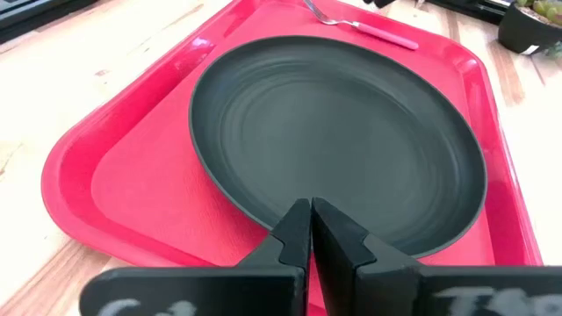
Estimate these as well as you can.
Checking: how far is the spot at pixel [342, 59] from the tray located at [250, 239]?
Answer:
231mm
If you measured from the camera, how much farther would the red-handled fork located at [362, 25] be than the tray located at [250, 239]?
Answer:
226mm
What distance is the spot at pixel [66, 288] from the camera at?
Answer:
161mm
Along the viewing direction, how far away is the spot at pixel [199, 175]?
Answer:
223mm
